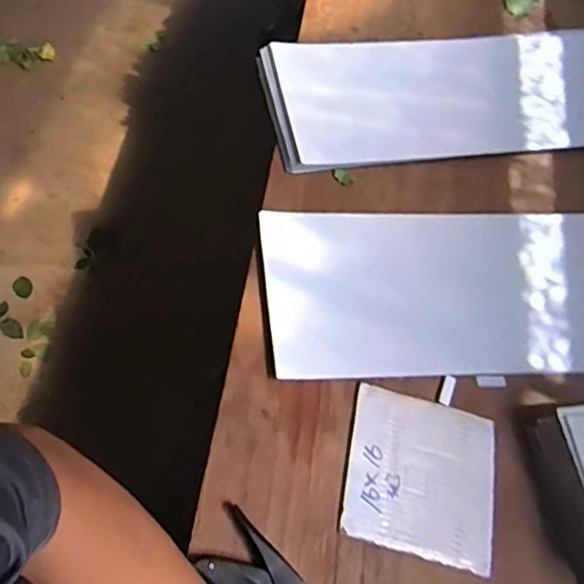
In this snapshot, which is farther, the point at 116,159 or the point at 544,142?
the point at 116,159

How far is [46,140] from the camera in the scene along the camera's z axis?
5.301 ft

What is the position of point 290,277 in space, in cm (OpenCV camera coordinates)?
(-0.8, -2.4, 71.4)

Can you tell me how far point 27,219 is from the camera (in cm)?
151.2

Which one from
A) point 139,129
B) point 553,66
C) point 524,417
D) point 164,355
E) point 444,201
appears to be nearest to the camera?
point 524,417

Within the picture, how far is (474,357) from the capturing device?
73.8cm

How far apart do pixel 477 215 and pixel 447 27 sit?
0.368 metres

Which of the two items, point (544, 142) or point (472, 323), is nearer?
point (472, 323)

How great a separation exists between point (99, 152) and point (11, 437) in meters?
1.456

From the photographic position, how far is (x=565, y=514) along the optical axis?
2.211 feet

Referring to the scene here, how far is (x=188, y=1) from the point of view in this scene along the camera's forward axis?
1899 millimetres

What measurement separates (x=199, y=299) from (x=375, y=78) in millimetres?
851

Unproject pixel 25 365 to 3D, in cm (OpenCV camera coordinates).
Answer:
(-66.5, 17.5, 136.9)

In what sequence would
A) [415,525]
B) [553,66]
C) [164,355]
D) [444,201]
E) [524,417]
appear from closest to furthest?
1. [415,525]
2. [524,417]
3. [444,201]
4. [553,66]
5. [164,355]

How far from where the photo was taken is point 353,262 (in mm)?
730

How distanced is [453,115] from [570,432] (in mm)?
436

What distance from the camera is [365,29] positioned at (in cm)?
92.7

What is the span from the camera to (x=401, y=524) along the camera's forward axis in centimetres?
65.4

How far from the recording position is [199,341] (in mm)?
1498

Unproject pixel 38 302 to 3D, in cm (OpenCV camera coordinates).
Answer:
(-66.6, 2.1, 142.6)

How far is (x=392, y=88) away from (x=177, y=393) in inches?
37.42

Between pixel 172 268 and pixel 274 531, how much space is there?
1032mm

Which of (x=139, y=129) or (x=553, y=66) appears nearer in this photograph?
(x=553, y=66)
